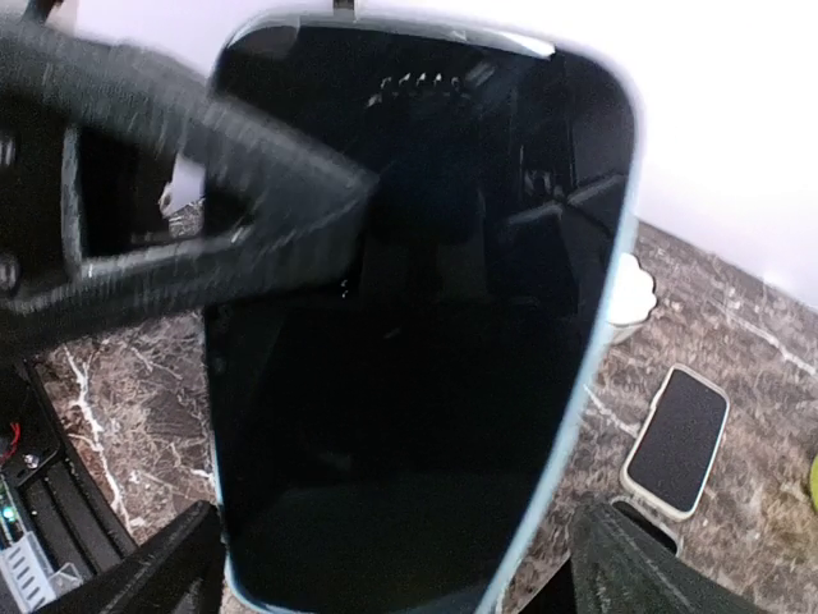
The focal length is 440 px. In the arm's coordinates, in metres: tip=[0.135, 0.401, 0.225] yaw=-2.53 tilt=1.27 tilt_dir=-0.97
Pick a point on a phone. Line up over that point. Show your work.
Phone: at (666, 470)
Going straight down, the gripper lands at: (398, 530)
Gap right in the picture ≈ 0.223 m
Gap up in the picture ≈ 0.093 m
Picture right, in the arm's axes = (cos(yaw), sin(yaw)) = (cos(-2.53), sin(-2.53)) = (-0.819, -0.574)
Picture up, in the arm's axes = (-sin(yaw), cos(yaw)) = (0.574, -0.819)
Move = gap right × picture right + gap up × picture up = 0.223 × (-0.819, -0.574) + 0.093 × (0.574, -0.819) = (-0.129, -0.204) m
New position = tip + move = (0.135, 0.401) + (-0.129, -0.204) = (0.006, 0.197) m
Length of the move = √((-0.129)² + (-0.204)²) = 0.241 m
Already lined up (within 0.02 m)? 0.241 ≥ 0.02, so no
